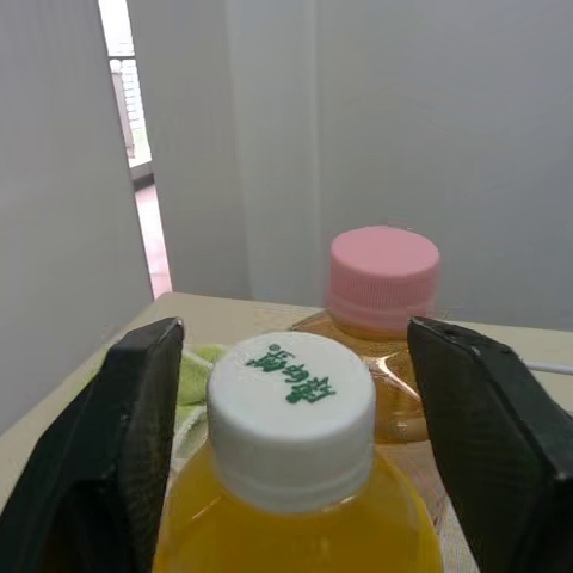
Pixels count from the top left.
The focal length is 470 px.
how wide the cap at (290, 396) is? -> 0.03 m
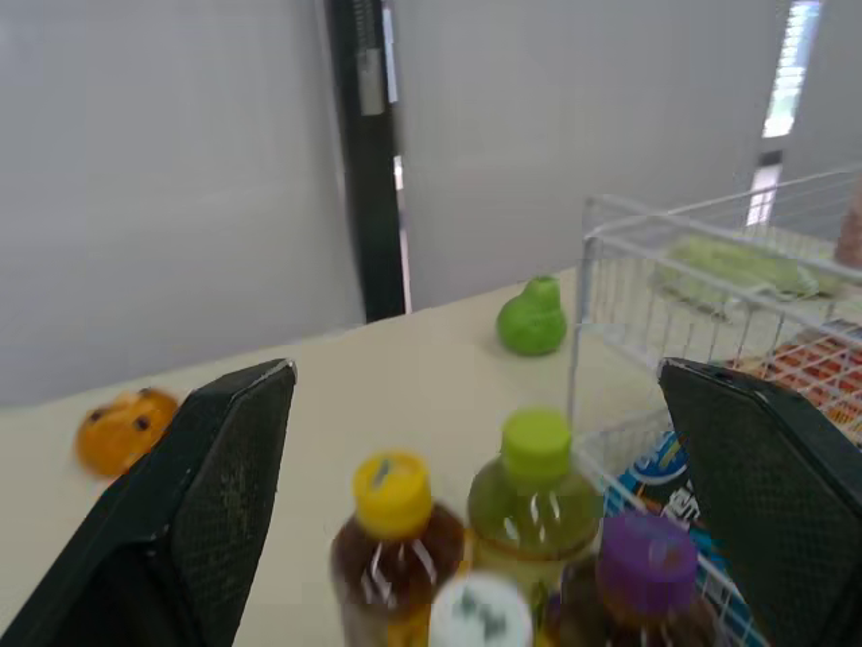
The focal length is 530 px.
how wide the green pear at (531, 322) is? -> 0.07 m
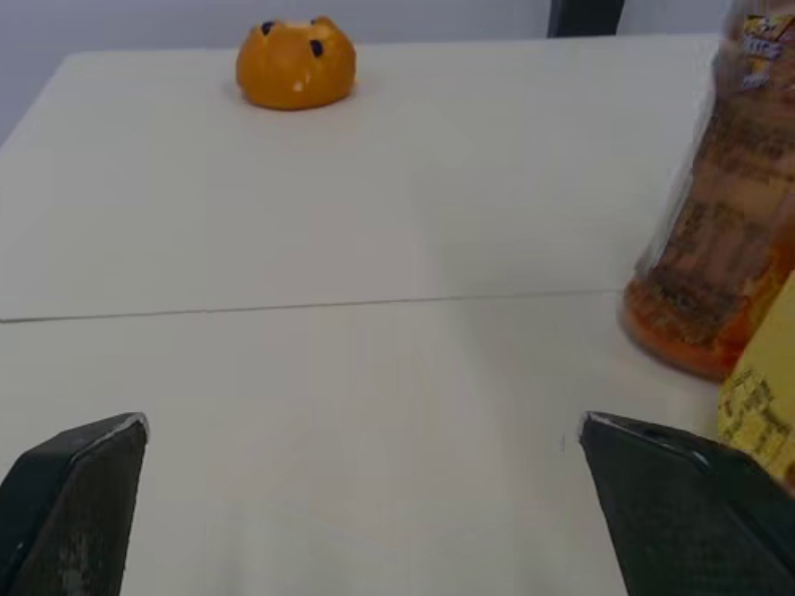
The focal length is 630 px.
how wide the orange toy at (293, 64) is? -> 0.06 m
